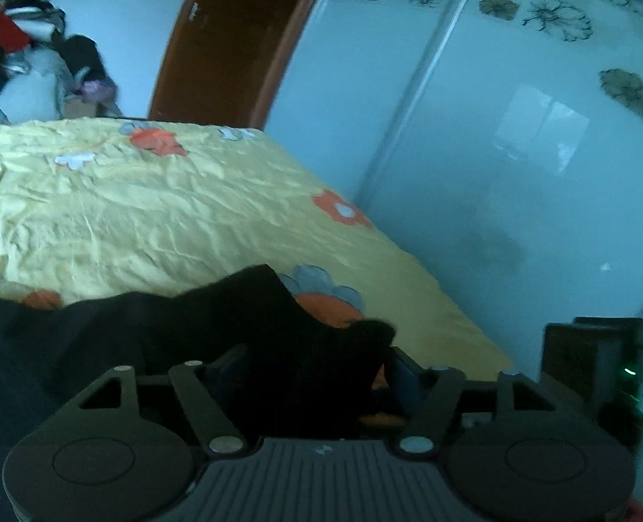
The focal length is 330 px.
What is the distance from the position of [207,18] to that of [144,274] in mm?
2355

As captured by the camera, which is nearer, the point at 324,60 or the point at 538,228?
the point at 538,228

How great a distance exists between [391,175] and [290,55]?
33.51 inches

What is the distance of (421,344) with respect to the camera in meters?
0.308

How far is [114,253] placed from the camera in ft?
0.804

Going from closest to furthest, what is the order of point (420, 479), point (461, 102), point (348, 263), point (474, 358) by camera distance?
1. point (420, 479)
2. point (474, 358)
3. point (348, 263)
4. point (461, 102)

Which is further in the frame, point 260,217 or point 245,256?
point 260,217

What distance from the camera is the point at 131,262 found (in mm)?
245

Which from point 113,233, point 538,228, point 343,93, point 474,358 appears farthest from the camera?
point 343,93

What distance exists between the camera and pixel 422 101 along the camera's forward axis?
0.758m

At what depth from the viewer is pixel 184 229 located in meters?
0.312

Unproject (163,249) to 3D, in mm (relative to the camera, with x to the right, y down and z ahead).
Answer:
(-147, -12, 277)

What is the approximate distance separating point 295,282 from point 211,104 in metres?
2.365

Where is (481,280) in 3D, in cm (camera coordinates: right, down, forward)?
(35.8, 4.0, 66.0)

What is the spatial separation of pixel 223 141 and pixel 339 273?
14.11 inches

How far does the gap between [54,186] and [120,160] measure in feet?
0.373

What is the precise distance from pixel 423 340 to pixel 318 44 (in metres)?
1.250

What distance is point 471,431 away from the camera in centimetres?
6.1

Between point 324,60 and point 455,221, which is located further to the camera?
point 324,60

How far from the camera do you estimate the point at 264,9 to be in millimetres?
1855

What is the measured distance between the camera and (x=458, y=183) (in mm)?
698

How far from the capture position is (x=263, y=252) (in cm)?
33.3

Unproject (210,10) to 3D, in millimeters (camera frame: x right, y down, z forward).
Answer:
(-775, -1771, 1668)
